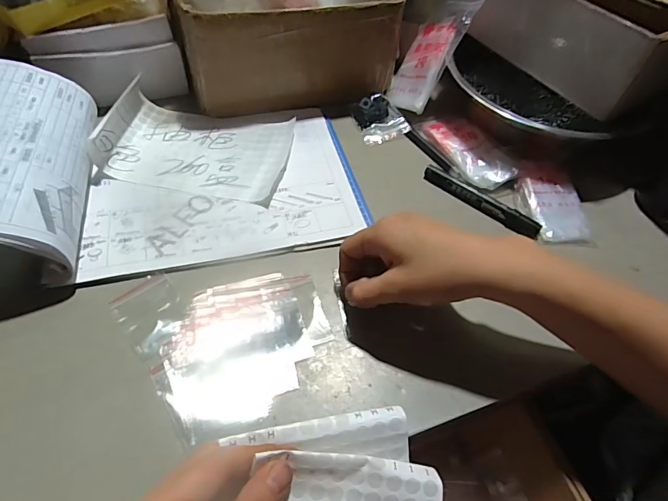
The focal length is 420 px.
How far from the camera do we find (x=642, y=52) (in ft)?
1.292

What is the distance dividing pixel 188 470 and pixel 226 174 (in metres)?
0.303

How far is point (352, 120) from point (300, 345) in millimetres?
313

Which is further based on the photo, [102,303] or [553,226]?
[553,226]

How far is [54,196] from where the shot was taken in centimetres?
34.2

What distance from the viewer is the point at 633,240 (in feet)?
1.410

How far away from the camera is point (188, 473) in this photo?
229 millimetres

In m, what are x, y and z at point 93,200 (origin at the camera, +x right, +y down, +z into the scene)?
(-0.238, -0.049, 0.414)

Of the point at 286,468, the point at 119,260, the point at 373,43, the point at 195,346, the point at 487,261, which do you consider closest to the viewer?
the point at 286,468

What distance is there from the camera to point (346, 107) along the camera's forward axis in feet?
1.837

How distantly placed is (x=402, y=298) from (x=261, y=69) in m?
0.337

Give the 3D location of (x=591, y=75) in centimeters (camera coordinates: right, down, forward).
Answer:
(26.3, -17.9, 42.6)

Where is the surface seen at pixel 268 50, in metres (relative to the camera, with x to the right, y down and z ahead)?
(-0.074, -0.224, 0.469)

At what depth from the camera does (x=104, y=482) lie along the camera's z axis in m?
0.273

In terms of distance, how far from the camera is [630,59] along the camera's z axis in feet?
1.318

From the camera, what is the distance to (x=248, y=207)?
0.424 meters

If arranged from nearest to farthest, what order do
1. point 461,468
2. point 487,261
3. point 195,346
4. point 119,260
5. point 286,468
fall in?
point 286,468 < point 487,261 < point 195,346 < point 119,260 < point 461,468

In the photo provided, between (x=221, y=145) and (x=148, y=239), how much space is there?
5.88 inches

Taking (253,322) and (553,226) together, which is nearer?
(253,322)

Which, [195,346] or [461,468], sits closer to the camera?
[195,346]

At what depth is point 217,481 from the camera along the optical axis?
0.235 m

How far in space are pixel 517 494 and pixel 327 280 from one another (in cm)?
26.5

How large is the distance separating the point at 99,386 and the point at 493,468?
360mm
